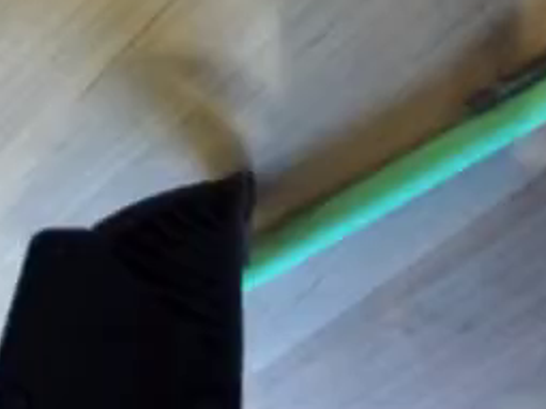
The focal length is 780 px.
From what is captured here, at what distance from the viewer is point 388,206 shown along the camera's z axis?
0.654 ft

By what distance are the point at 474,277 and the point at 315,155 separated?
5.6cm

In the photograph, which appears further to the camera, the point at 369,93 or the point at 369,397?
the point at 369,397

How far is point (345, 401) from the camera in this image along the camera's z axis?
0.750 feet

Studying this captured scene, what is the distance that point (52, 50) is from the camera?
0.190 m

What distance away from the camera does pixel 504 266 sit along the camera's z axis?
0.707ft

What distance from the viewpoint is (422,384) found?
0.228 meters

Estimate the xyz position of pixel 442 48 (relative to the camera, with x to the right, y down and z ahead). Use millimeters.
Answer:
(42, -39, 193)

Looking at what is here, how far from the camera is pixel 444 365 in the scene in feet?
0.740

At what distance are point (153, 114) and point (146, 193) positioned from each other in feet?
0.070

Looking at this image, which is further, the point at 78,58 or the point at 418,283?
the point at 418,283

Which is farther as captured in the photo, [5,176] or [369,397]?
[369,397]

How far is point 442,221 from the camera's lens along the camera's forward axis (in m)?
0.210

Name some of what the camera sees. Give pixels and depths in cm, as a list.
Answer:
- mint-green pen [450, 157]: 19.4 cm

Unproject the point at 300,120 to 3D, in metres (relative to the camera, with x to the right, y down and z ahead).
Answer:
(0.007, -0.021, 0.199)

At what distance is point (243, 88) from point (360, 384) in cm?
9.2

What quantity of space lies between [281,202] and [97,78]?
0.057 metres

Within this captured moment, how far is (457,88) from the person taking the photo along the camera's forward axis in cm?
19.7
